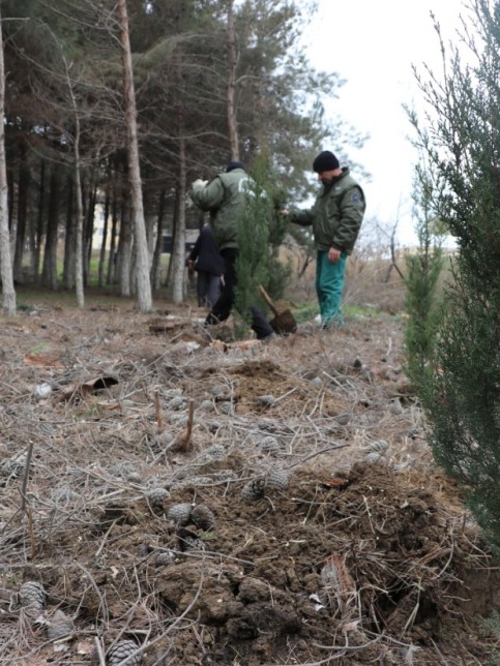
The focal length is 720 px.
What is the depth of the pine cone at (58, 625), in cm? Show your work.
Opposite edges: (57, 609), (57, 640)
True size: about 11.4 cm
Size in the image = 640 - 609 = 31 px
Depth = focal length * true size / size in the image = 720 * 11.4 / 31 = 264.8 cm
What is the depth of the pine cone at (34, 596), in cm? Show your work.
Opposite edges: (32, 581), (32, 610)
True size: about 11.3 cm
Size in the image = 610 - 581 = 29 px
Depth = focal length * true size / size in the image = 720 * 11.3 / 29 = 280.6 cm
